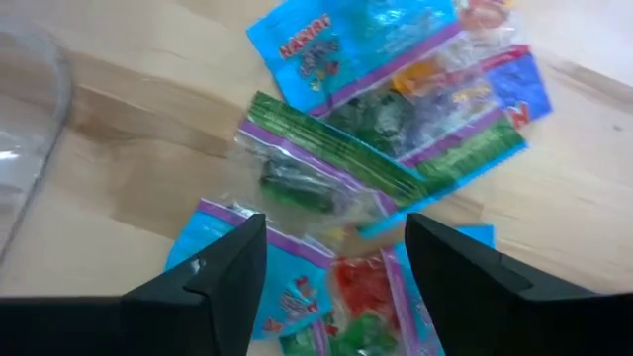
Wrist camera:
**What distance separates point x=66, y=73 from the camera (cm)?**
12.6

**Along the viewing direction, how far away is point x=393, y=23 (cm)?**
11.2

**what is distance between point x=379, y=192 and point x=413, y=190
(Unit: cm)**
1.3

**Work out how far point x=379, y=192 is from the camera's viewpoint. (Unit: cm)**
12.8

